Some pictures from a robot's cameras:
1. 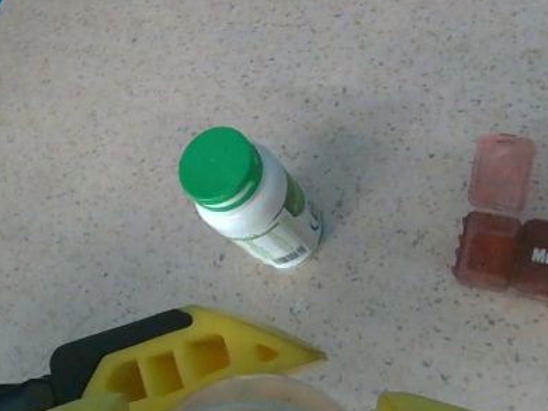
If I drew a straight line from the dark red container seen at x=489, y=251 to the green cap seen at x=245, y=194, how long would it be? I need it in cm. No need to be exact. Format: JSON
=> {"answer_cm": 13}
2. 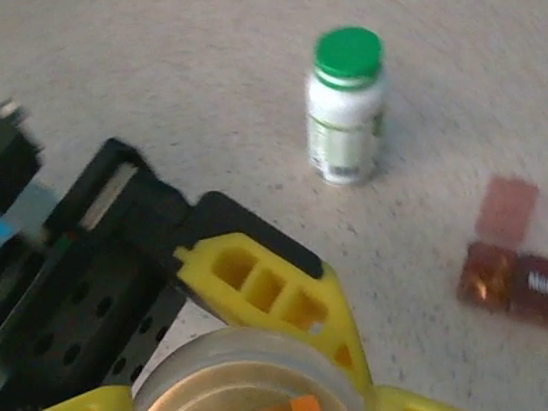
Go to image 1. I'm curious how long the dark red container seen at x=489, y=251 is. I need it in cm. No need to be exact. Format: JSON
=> {"answer_cm": 4}
